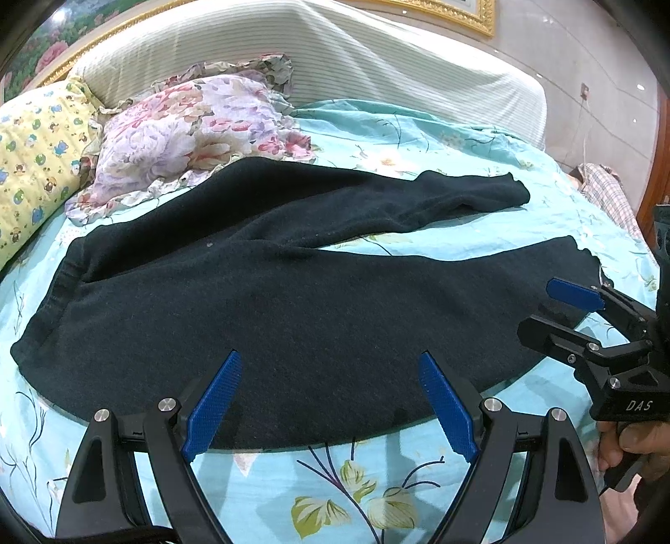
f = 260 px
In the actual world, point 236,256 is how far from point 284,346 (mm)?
92 mm
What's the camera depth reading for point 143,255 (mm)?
217 mm
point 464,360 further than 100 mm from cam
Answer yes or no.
yes
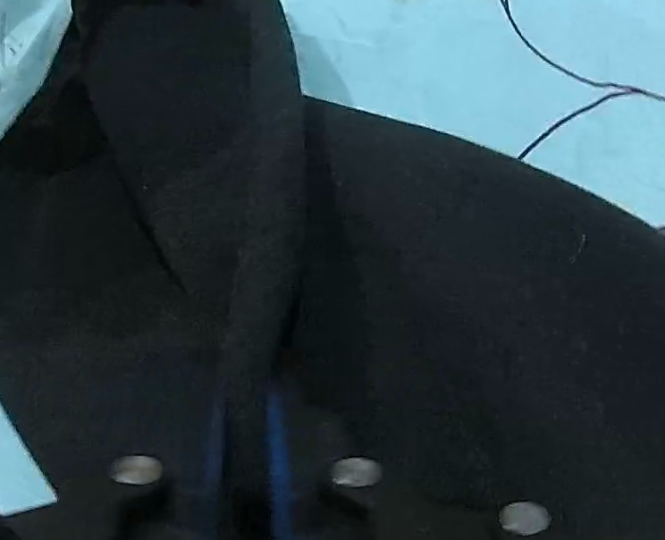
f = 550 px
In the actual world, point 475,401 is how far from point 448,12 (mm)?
152 mm
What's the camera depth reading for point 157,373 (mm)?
158 mm
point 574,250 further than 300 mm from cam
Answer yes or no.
no
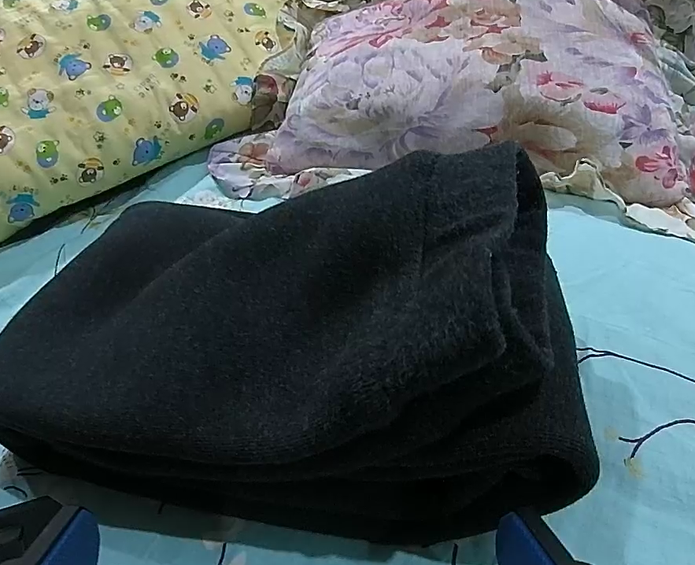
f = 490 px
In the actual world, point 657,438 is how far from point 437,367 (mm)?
114 mm
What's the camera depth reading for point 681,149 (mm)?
302 mm
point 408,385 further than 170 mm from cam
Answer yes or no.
no
